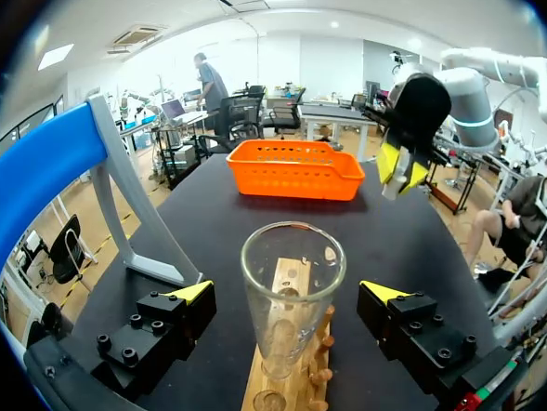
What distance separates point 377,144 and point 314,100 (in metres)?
1.54

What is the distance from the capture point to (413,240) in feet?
1.01

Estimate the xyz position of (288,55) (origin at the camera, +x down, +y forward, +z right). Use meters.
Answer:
(-3.724, 3.837, 0.299)

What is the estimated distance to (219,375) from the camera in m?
0.15

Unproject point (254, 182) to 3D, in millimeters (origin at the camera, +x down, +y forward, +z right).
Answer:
(-49, 422, -40)

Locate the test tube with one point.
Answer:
[290, 259]

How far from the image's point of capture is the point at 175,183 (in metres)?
2.15

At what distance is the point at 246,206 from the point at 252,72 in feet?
16.88

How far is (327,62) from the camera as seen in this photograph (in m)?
3.79

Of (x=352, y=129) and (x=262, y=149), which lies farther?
(x=352, y=129)

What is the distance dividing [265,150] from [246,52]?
5.14m

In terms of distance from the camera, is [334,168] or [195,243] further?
[334,168]

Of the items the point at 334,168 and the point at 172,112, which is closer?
the point at 334,168

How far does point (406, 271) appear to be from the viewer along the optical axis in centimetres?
25.2

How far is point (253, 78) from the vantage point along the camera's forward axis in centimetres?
429.7

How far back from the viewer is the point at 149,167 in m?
2.75

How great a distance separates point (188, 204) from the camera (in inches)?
16.82

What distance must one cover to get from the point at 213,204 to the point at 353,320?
0.35m
